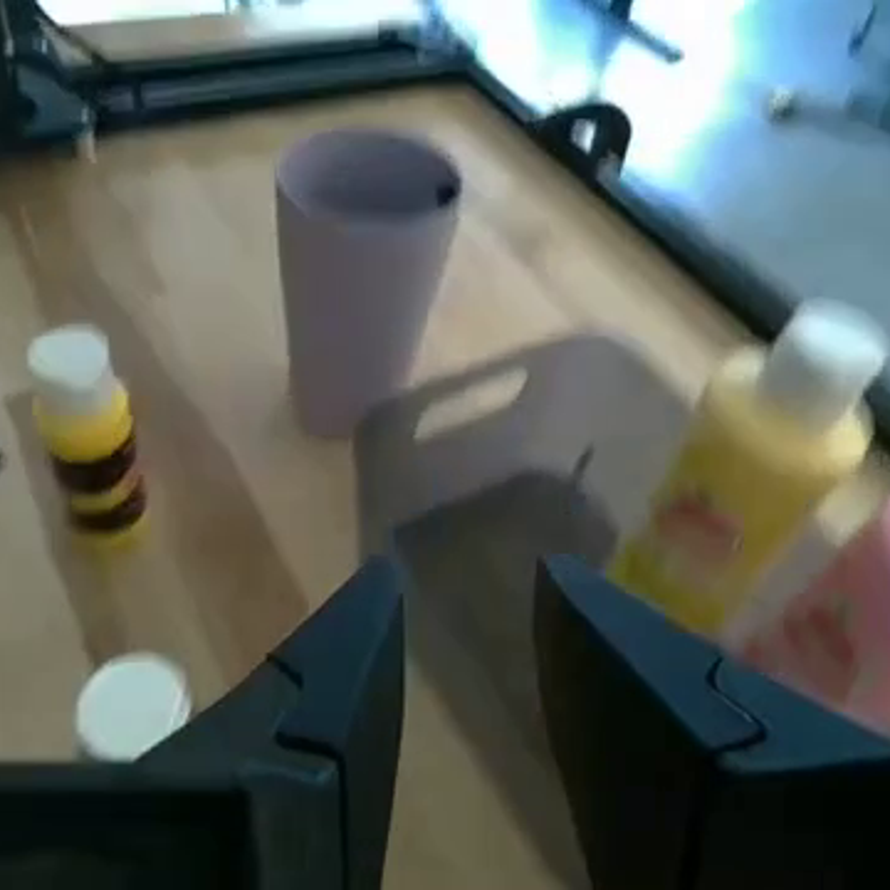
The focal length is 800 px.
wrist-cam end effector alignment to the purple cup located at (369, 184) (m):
left: 0.027 / up: 0.039
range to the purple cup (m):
0.355
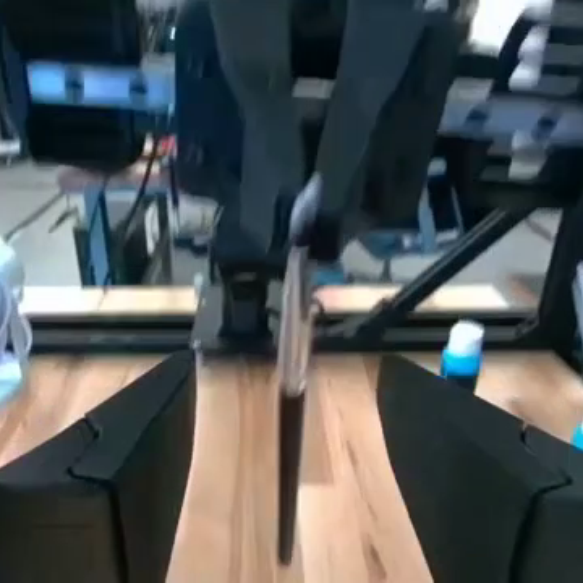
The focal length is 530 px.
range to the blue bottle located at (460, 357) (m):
0.471
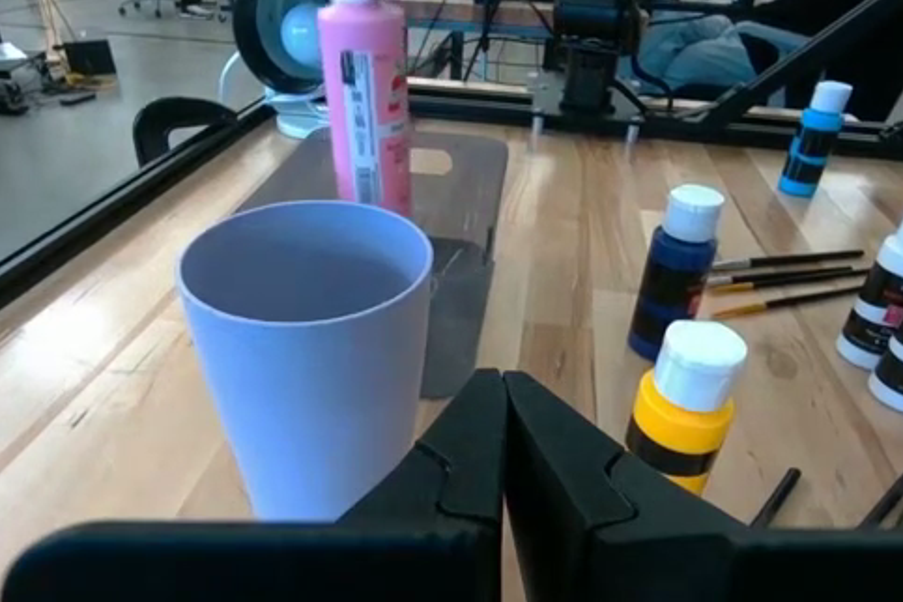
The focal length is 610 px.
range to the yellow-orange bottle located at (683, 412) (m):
0.208
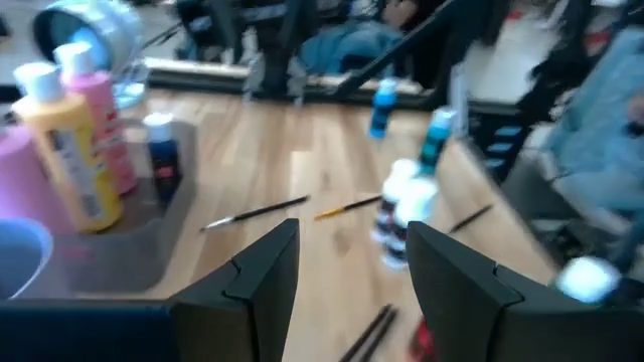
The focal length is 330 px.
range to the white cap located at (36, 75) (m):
0.258
